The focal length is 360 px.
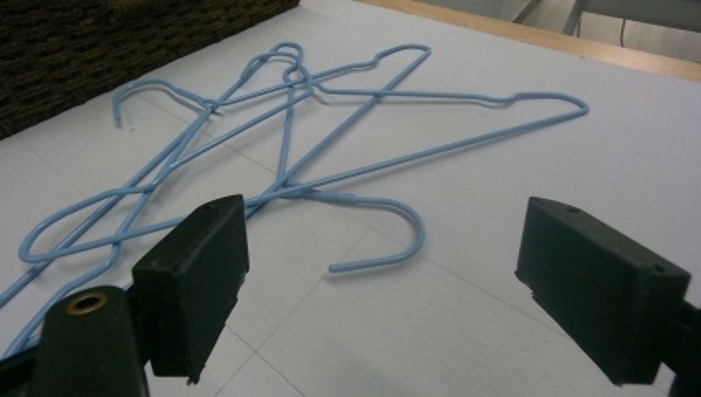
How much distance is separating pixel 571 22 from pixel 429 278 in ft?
5.530

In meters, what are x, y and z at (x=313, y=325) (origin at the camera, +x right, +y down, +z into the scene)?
(-0.018, 0.062, 0.175)

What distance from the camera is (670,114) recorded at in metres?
0.285

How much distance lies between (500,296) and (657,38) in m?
2.266

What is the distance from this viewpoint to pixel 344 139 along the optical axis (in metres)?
0.273

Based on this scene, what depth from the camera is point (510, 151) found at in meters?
0.260

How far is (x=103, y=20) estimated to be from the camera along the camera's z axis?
30.1cm

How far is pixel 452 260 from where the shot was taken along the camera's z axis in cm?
19.8

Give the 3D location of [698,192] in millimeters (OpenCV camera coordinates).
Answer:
(223, -3, 228)

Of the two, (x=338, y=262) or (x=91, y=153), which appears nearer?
(x=338, y=262)

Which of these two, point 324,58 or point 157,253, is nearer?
point 157,253

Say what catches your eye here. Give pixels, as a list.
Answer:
- hangers (356, 139)

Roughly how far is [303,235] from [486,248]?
10.5 centimetres

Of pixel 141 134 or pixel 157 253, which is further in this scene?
pixel 141 134

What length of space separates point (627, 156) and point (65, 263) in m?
0.369

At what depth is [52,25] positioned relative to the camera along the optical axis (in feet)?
0.906

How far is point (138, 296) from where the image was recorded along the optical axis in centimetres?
6.5

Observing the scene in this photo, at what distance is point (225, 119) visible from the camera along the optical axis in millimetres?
295
